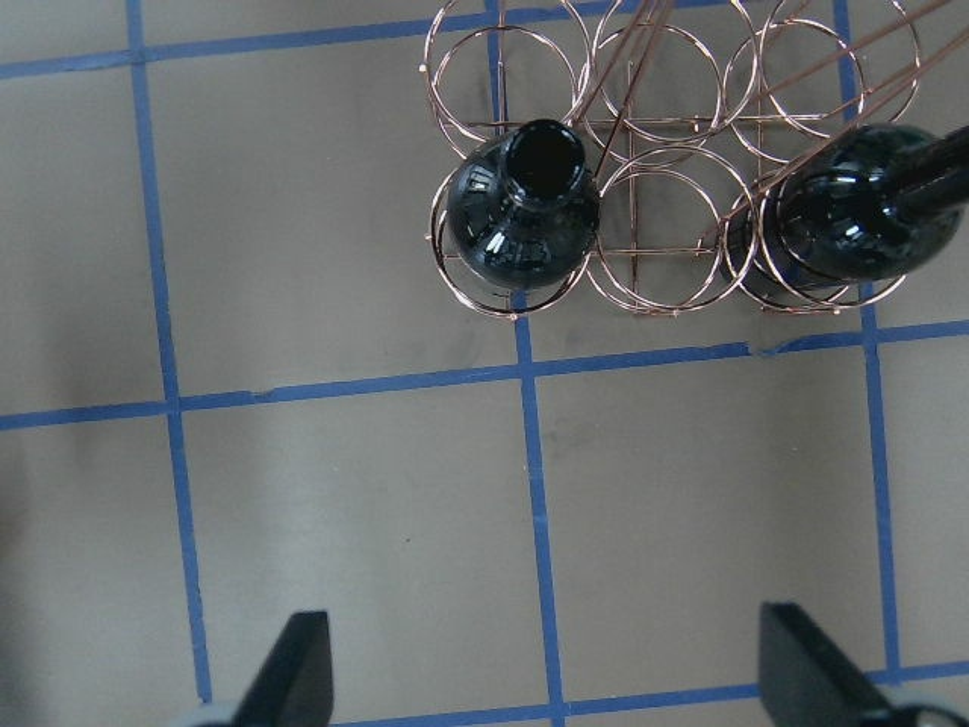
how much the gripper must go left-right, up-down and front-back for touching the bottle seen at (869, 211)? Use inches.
Head 6.0 inches right, 4.4 inches up and 6.0 inches forward.
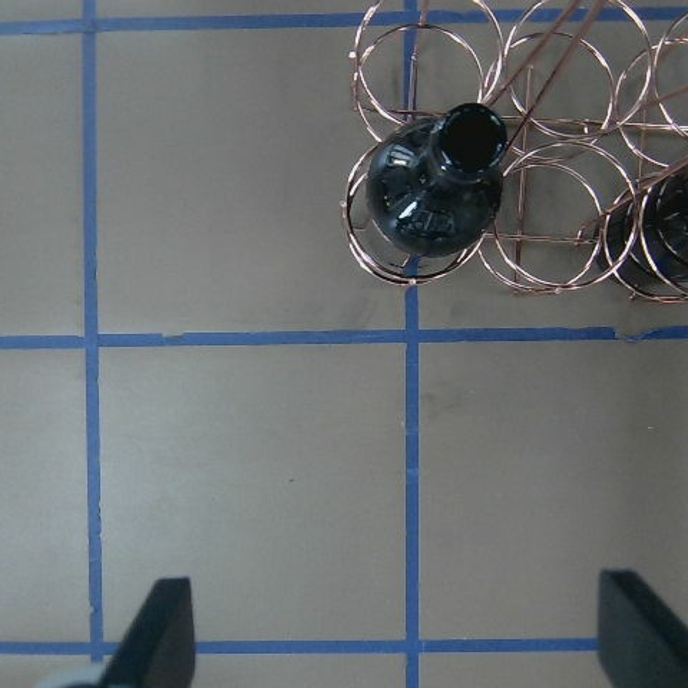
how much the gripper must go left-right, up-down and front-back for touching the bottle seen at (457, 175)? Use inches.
Head 1.3 inches right, 4.5 inches up and 4.0 inches forward.
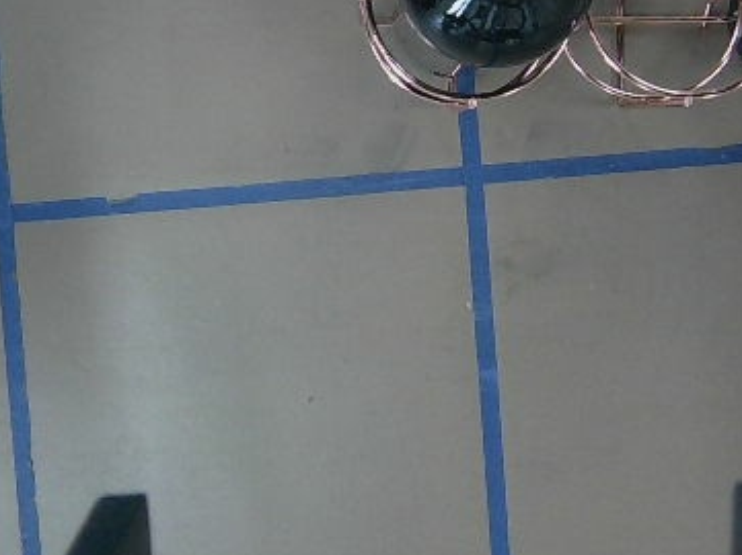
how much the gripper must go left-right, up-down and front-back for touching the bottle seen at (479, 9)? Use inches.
Head 1.0 inches right, 3.7 inches up and 6.5 inches forward.
